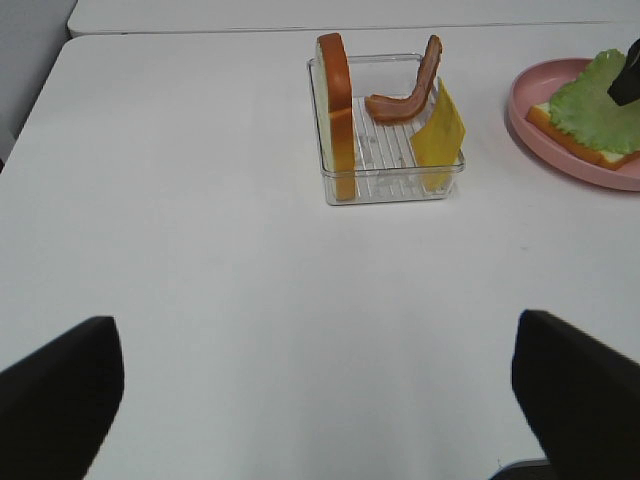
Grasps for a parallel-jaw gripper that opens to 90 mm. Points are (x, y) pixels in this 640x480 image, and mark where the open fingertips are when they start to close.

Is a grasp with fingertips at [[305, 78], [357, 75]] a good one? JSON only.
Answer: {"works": true}

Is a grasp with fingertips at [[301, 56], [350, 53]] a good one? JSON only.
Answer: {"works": false, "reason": "off_balance"}

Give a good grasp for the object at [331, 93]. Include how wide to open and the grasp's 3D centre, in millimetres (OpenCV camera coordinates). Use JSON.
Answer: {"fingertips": [[310, 89], [356, 86]], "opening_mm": 41, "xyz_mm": [14, -116, 439]}

